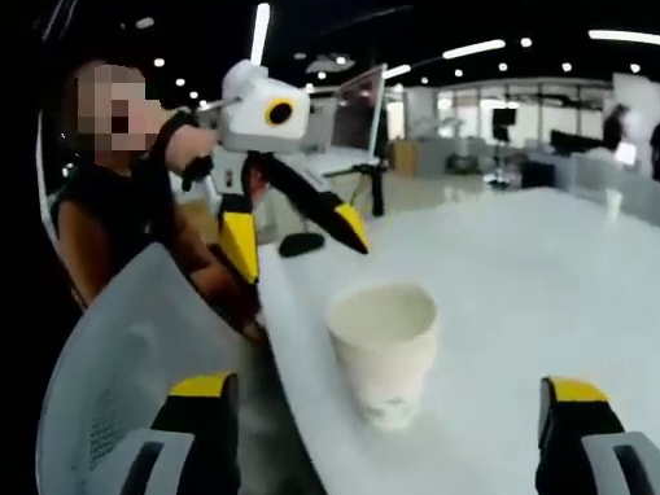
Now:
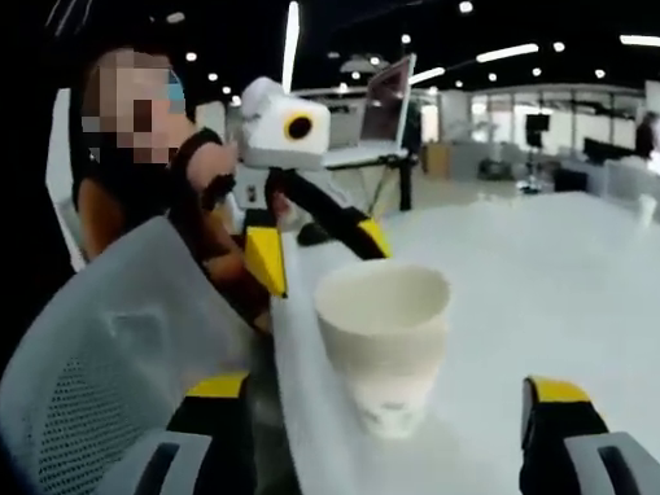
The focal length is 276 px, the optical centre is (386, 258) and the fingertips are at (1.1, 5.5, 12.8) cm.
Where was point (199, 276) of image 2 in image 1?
[188, 289]
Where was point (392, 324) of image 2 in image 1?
[389, 336]
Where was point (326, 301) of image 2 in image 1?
[332, 319]
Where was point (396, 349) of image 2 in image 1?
[395, 357]
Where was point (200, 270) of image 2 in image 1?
[188, 283]
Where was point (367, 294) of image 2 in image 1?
[364, 311]
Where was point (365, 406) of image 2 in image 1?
[368, 403]
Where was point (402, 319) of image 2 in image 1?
[398, 332]
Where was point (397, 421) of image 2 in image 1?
[398, 414]
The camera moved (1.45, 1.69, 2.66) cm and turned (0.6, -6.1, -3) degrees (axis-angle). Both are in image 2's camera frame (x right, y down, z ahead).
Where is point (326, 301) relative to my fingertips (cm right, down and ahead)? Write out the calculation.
Match in image 1: (332, 319)
Lens distortion: small
Corrected for the turn = (332, 319) rotated by (-0.6, 6.1, 3) degrees = (359, 319)
Shift in x = 359 - 326 = 33 px
Pixels from centre = 359 - 386 = -27 px
Depth = (focal length · move right - pixels from centre · move ahead) / shift = (276 · 1.45 - (-27) · 2.66) / 33 = (400.2 - (-71.82)) / 33 = 472.02 / 33 = 14.3 cm
Right of the camera = (x - centre x) · depth / focal length = (326 - 386) · 14.3 / 276 = -3.1 cm
Down from the camera = (y - centre y) · depth / focal length = (301 - 258) · 14.3 / 276 = 2.2 cm
Offset = (right, down, depth) - fingertips = (-3.1, 2.2, 14.3) - (1.1, 5.5, 12.8) = (-4.2, -3.3, 1.5) cm
Would the fingertips close on that exact spot? no
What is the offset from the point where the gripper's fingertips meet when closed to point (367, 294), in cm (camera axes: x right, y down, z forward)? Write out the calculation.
Match in image 1: (364, 311)
Lens distortion: small
Corrected for the turn = (364, 311) rotated by (-0.6, 6.1, 3) degrees = (391, 313)
Shift in x = 391 - 367 = 24 px
Pixels from centre = 391 - 386 = 5 px
Depth = (focal length · move right - pixels from centre · move ahead) / shift = (276 · 1.45 - 5 · 2.66) / 24 = (400.2 - 13.3) / 24 = 386.9 / 24 = 16.1 cm
Right of the camera = (x - centre x) · depth / focal length = (367 - 386) · 16.1 / 276 = -1.1 cm
Down from the camera = (y - centre y) · depth / focal length = (294 - 258) · 16.1 / 276 = 2.1 cm
Offset = (right, down, depth) - fingertips = (-1.1, 2.1, 16.1) - (1.1, 5.5, 12.8) = (-2.2, -3.4, 3.3) cm
Would the fingertips close on that exact spot? no
